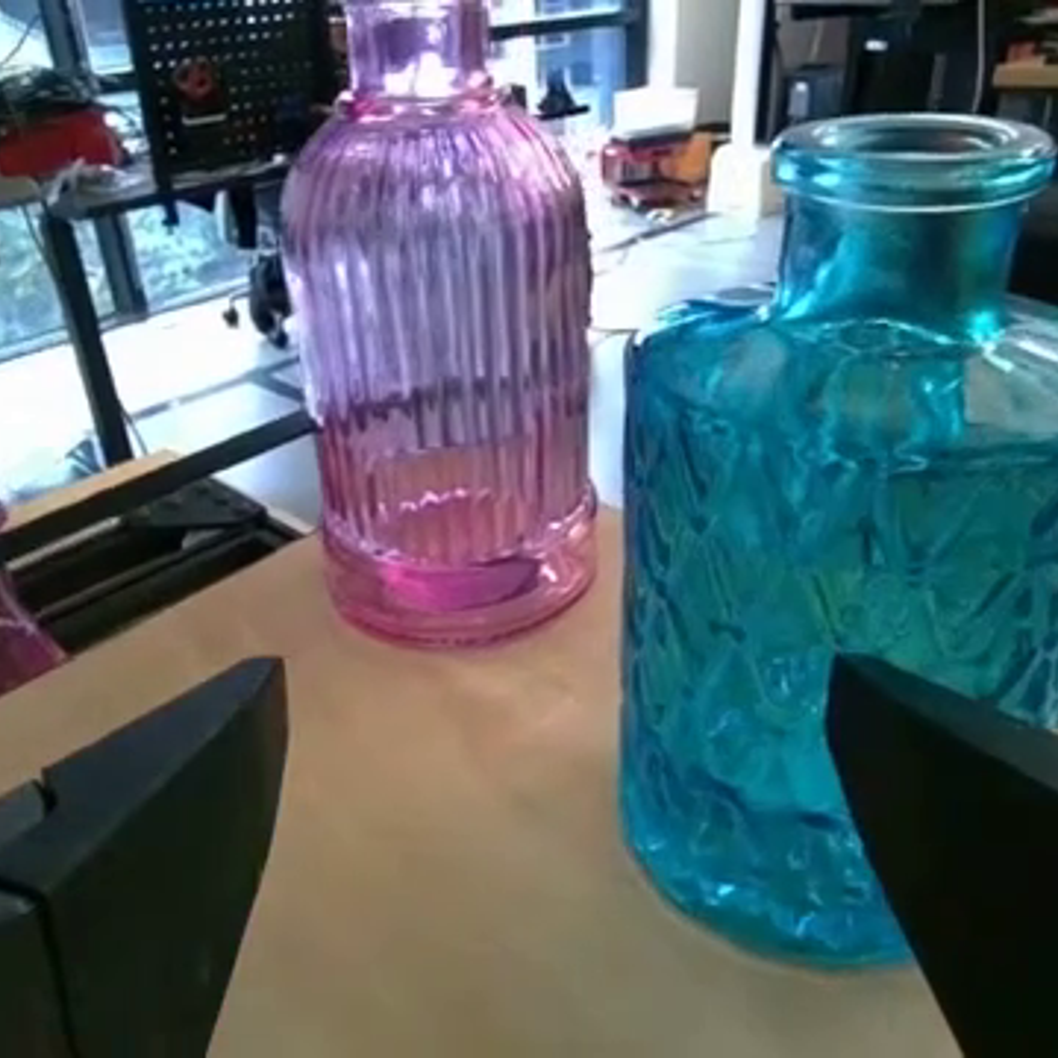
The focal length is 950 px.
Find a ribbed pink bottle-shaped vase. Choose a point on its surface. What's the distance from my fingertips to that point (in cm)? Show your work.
Where the fingertips would meet: pixel (574, 693), depth ≈ 10.9 cm
Ribbed pink bottle-shaped vase: pixel (436, 218), depth ≈ 17.5 cm
Forward = object depth - fingertip depth = 17.5 - 10.9 = 6.6 cm
Right of the fingertips ≈ -1.9 cm
Down from the fingertips ≈ -7.6 cm
Total distance = sqrt(forward^2 + right^2 + down^2) = sqrt(6.6^2 + (-1.9)^2 + (-7.6)^2) = 10.2 cm
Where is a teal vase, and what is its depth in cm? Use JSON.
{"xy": [891, 427], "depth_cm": 10.6}
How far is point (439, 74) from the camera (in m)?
0.17
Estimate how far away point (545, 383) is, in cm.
19.4
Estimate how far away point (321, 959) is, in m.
0.14
